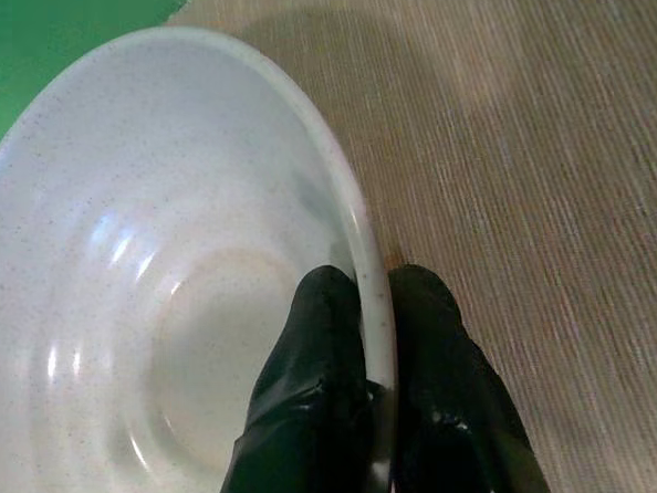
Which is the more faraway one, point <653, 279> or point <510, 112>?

In terms of distance to the camera, between point <653, 279> and point <510, 112> the larger belongs to point <510, 112>.

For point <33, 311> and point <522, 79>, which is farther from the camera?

Ranking point <33, 311> and point <522, 79> by depth, the farther comes out as point <33, 311>.

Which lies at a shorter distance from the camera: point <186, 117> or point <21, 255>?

Out of point <186, 117> and point <21, 255>, closest to the camera is point <186, 117>.

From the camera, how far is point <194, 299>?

From where the picture was taken, point <194, 299> is about 148 millimetres away.

